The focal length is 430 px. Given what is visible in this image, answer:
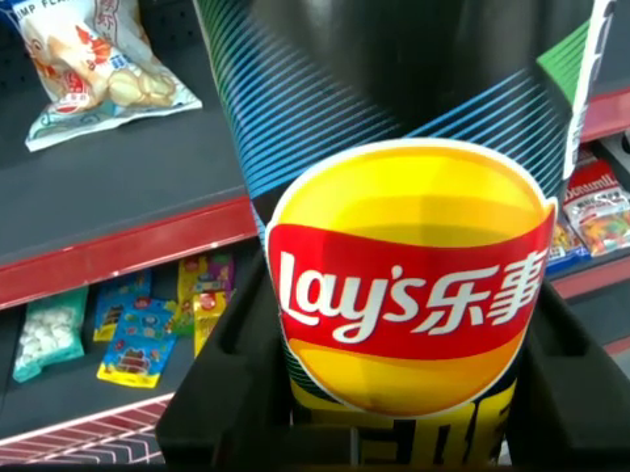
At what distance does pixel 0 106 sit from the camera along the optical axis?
570 mm

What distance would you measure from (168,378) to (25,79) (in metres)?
0.488

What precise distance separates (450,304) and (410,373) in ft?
0.040

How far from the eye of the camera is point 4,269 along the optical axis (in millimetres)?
405

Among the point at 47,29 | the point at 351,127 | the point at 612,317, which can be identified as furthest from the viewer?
the point at 612,317

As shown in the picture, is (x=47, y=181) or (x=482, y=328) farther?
(x=47, y=181)

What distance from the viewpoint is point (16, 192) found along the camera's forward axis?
0.461 m

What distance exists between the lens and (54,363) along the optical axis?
807mm

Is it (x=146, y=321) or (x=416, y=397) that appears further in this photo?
(x=146, y=321)

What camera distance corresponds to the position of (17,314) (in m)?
0.879

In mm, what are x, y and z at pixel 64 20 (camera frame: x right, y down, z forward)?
(-241, -210, 438)

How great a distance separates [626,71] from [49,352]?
93.7 centimetres

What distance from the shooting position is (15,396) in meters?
0.790

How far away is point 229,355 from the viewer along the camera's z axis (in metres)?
0.069

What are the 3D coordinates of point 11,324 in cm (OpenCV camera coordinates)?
(-58.5, 17.2, 87.4)

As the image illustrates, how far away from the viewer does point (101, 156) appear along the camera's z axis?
46.7 cm

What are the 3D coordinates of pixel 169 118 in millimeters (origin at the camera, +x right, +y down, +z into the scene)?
(-156, -128, 482)

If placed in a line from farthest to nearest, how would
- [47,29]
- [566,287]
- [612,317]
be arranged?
[612,317], [566,287], [47,29]

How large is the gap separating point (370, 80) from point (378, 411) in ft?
0.152

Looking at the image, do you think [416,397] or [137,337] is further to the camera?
[137,337]

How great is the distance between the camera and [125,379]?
73.3 centimetres

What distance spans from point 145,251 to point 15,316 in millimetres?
654
